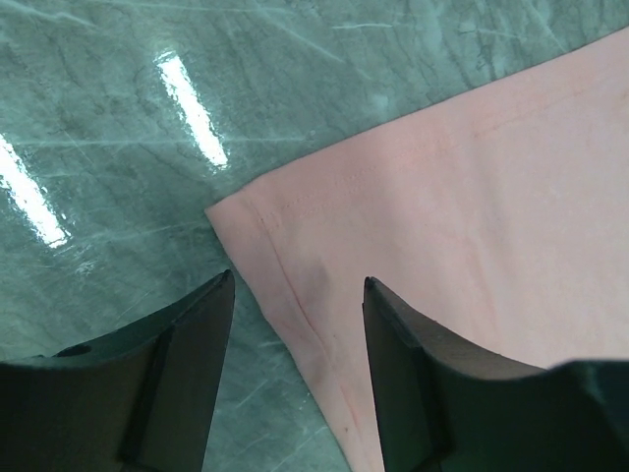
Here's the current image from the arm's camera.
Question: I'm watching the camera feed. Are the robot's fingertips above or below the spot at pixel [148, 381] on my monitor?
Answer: Above.

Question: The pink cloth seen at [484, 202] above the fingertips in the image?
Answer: Yep.

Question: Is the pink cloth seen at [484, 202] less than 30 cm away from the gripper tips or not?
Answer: Yep.

